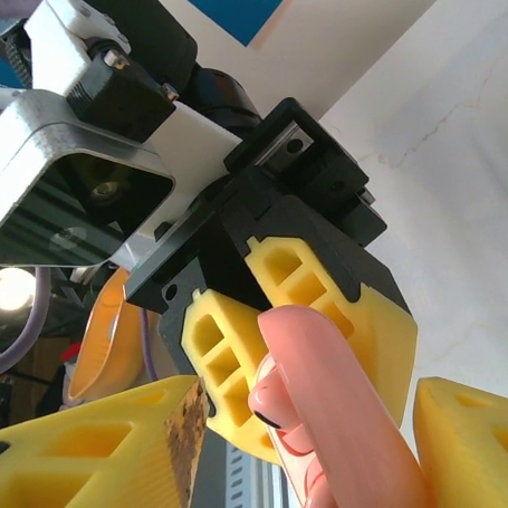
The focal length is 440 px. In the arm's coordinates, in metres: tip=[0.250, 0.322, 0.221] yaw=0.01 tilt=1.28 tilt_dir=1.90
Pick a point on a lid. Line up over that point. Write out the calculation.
Lid: at (338, 409)
Where the gripper would land: right of the image
Error right in the image ≈ 0.013 m, after correcting for the viewing angle (in raw pixels, the point is left of the landing spot)
Error up in the image ≈ -0.007 m
Image right, in the arm's axes = (cos(yaw), sin(yaw)) = (cos(0.01), sin(0.01)) = (1.000, 0.010)
Image up, in the arm's axes = (-sin(yaw), cos(yaw)) = (-0.010, 1.000)
Move = error right × image right + error up × image up = 0.013 × (1.000, 0.010) + (-0.007) × (-0.010, 1.000) = (0.013, -0.007) m
Target = tip + move = (0.250, 0.322) + (0.013, -0.007) = (0.263, 0.315) m
Distance to move = √(0.013² + (-0.007)²) = 0.015 m
Already lined up (within 0.02 m)? 0.015 < 0.02, so yes
